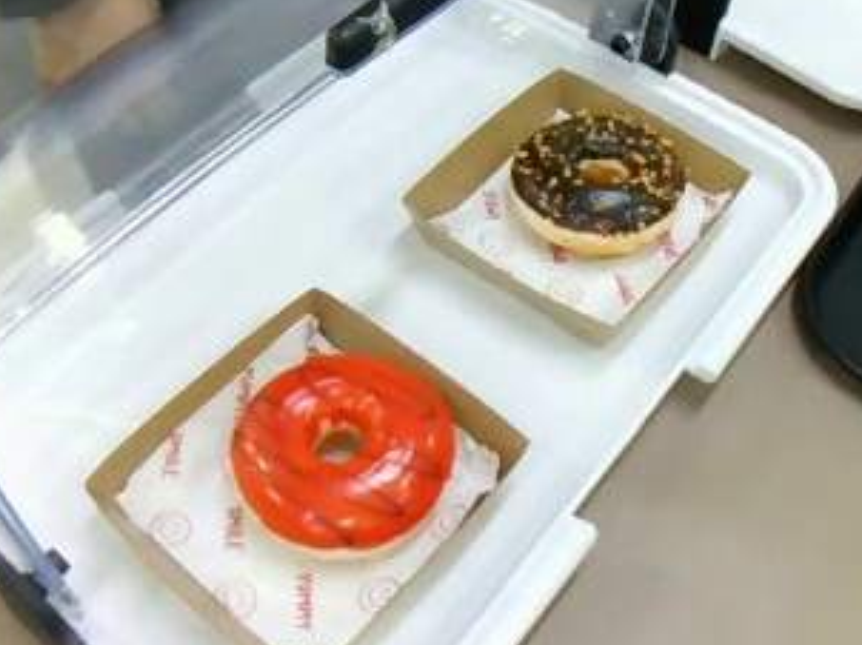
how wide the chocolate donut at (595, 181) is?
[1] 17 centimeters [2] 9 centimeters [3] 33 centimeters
2
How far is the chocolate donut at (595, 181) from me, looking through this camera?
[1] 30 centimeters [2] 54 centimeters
2
